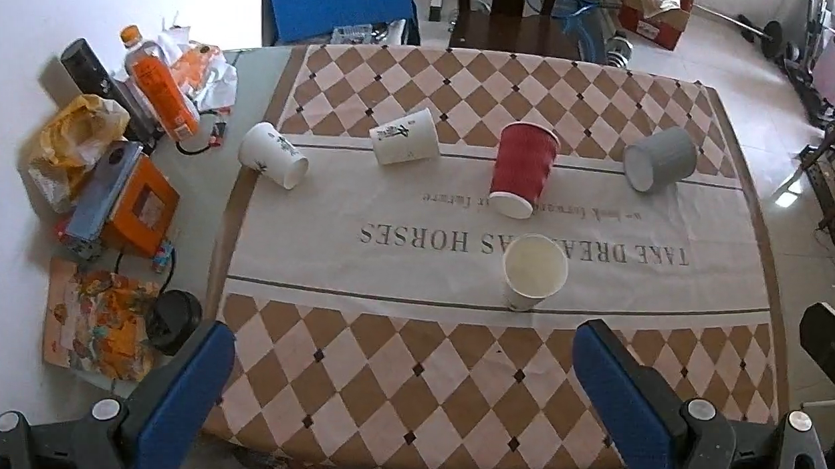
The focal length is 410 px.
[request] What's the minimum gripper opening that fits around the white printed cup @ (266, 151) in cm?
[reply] ~6.2 cm.
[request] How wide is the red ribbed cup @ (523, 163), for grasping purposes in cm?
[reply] ~7.3 cm.
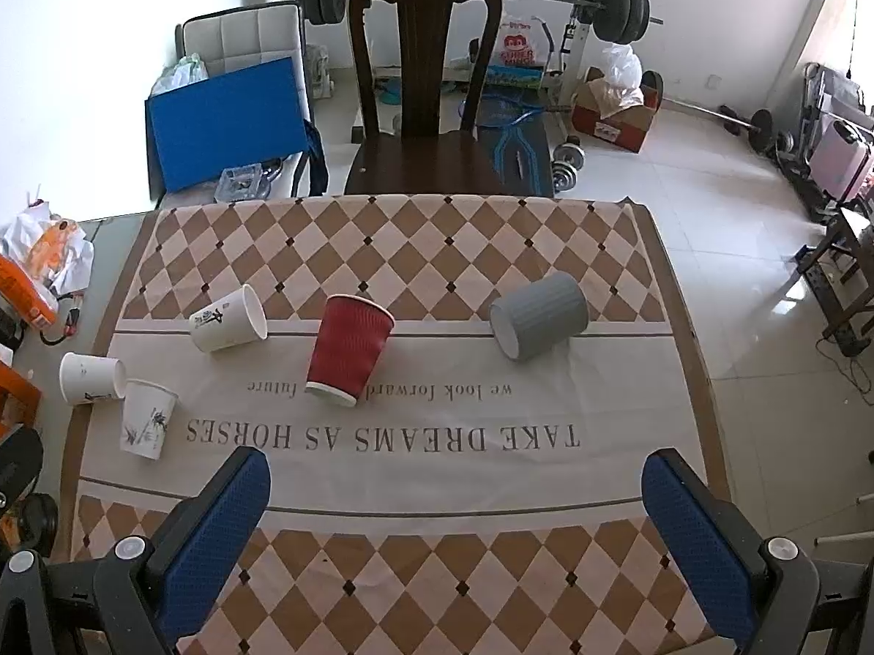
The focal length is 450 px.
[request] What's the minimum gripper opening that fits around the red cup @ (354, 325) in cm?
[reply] ~7.4 cm.
